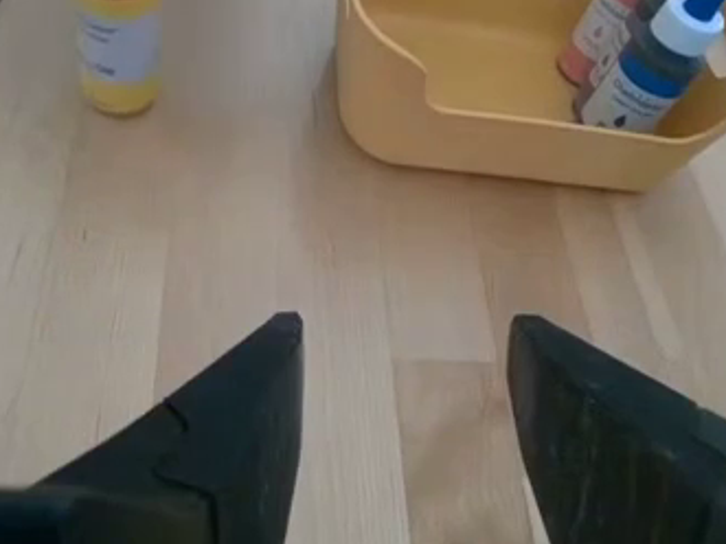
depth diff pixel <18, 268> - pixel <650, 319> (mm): -61
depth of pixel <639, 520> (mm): 73
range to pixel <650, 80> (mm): 316
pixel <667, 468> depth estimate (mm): 68
